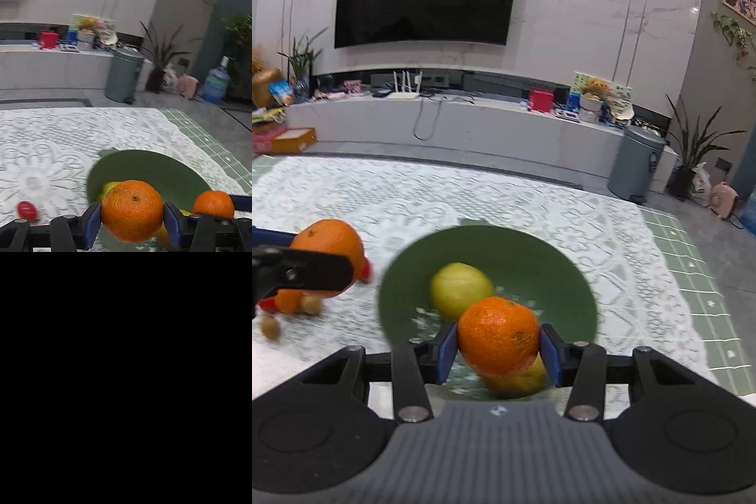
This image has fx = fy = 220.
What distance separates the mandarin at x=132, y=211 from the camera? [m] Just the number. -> 0.13
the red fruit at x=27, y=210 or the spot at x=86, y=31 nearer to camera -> red fruit at x=27, y=210
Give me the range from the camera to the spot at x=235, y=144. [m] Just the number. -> 1.70
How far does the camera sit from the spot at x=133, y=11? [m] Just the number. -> 1.91
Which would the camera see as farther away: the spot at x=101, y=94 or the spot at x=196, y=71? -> spot at x=196, y=71
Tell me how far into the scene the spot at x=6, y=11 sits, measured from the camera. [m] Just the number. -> 1.42
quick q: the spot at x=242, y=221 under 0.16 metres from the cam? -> yep
